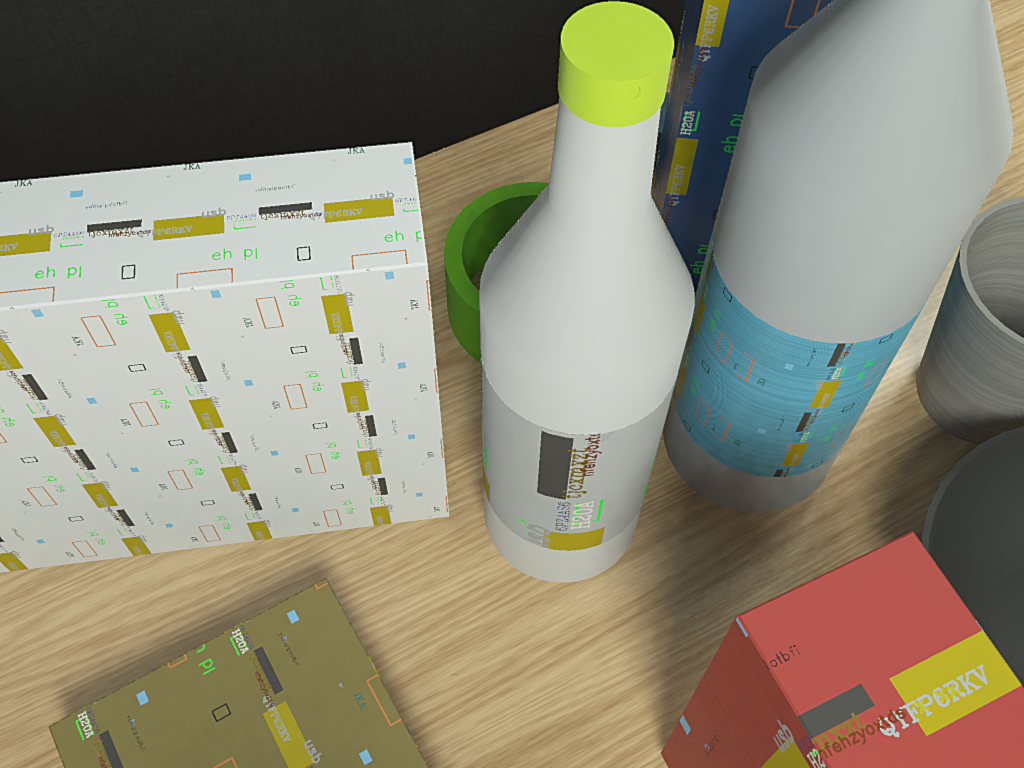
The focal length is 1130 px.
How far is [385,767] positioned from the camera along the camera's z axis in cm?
46.5

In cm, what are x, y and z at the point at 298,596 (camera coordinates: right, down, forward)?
(-9.5, 9.5, 50.2)

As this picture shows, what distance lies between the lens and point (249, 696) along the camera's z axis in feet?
1.572

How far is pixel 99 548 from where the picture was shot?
1.736 feet

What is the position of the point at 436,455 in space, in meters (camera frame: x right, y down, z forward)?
(-0.033, 0.032, 0.496)

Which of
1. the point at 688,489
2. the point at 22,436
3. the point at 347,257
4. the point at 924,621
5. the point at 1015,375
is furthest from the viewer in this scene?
the point at 688,489

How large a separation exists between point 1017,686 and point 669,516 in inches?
9.39

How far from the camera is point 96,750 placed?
1.532 feet

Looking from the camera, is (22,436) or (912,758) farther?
(22,436)

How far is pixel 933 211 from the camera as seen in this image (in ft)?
1.182

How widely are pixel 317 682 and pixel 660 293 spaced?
23.5 centimetres

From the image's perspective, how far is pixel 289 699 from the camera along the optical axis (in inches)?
18.85

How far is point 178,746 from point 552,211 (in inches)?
11.04

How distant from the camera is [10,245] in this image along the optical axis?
0.378 m

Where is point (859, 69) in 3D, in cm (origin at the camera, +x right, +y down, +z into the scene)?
(10.6, -9.6, 34.2)

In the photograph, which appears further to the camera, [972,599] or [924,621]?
[972,599]

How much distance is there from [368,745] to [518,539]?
4.32 inches

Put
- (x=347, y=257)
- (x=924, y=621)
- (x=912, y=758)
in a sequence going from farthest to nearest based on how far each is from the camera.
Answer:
(x=347, y=257), (x=924, y=621), (x=912, y=758)

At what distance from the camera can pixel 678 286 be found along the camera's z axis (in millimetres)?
379

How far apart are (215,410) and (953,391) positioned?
0.351m

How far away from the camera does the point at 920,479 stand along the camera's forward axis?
22.39 inches

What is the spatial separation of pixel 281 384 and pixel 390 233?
8.3 cm

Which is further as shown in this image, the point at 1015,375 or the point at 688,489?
the point at 688,489
